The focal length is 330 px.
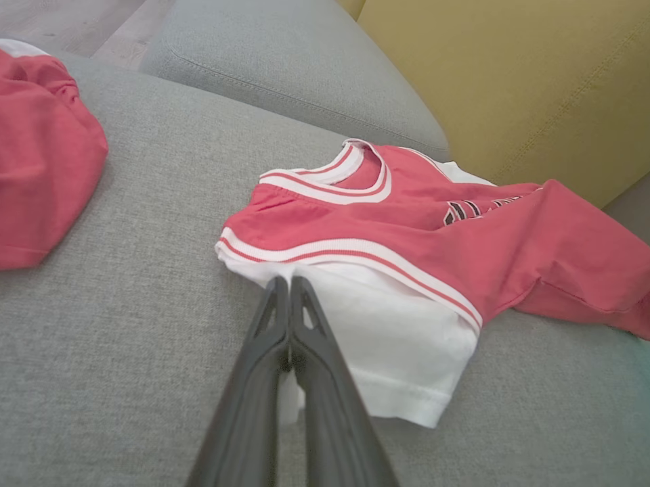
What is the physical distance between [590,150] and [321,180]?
0.57 m

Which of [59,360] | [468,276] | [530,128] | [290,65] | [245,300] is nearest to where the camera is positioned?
[59,360]

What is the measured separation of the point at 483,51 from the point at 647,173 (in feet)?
1.29

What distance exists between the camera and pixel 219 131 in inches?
10.12

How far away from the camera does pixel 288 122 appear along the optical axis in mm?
334

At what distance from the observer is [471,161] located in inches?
26.46

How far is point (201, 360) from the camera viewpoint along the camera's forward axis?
5.13 inches

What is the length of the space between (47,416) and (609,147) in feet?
2.56

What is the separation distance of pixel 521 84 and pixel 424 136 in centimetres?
18.3

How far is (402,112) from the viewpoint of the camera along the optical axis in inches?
23.94

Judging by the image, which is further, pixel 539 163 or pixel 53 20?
pixel 53 20

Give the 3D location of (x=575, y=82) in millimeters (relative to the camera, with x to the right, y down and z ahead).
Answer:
(379, -244, 537)

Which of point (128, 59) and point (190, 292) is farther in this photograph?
point (128, 59)

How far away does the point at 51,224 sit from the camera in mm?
129

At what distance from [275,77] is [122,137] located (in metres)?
0.35

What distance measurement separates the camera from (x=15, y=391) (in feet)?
0.31

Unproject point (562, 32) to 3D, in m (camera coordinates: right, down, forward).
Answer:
(0.377, -0.336, 0.561)

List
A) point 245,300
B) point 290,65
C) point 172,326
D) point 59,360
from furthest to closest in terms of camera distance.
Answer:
point 290,65 > point 245,300 > point 172,326 > point 59,360

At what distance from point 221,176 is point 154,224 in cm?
6.4

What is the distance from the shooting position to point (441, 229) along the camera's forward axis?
0.700 feet

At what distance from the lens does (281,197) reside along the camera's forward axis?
0.677ft

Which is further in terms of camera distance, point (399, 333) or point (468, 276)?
point (468, 276)

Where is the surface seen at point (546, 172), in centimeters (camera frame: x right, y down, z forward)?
(38.3, -12.2, 61.4)
